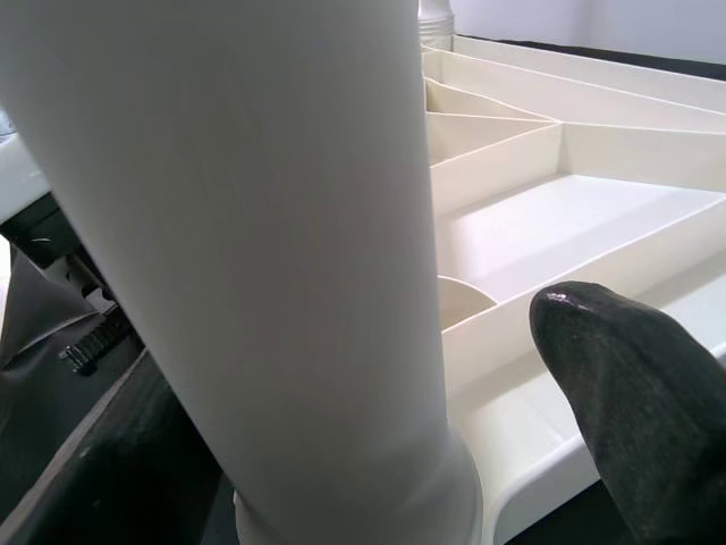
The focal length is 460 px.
(1) Give me the range from the camera to pixel x=343, y=501. Tell me briefly.
Solution: Pixel x=343, y=501 lies at roughly 6.6cm from the camera.
(2) Let me know the depth of pixel x=155, y=97. Tell me briefly.
Solution: The camera sees pixel x=155, y=97 at a depth of 4.4cm.
(3) Tell me the distance from the camera to pixel x=142, y=477. Tell me briefly.
Solution: Measured from the camera, pixel x=142, y=477 is 5.9cm away.
(4) What's the range from the camera to pixel x=624, y=430? Tell me briefly.
Solution: In camera coordinates, pixel x=624, y=430 has a depth of 6.7cm.
(5) Depth of pixel x=453, y=520 from the viewer? Tell me briefly.
Solution: The range from the camera to pixel x=453, y=520 is 8.3cm.
(6) Distance of pixel x=280, y=475 from the lens? Tell me briefly.
Solution: The distance from the camera to pixel x=280, y=475 is 6.4cm.
(7) Tell me the distance from the viewpoint to pixel x=618, y=432. Tell me briefly.
Solution: Pixel x=618, y=432 is at a depth of 6.8cm.
(8) Estimate the distance that separates pixel x=453, y=520 and pixel x=618, y=432. Use a full sentence.
Solution: The vector from pixel x=453, y=520 to pixel x=618, y=432 has a length of 3.4cm.
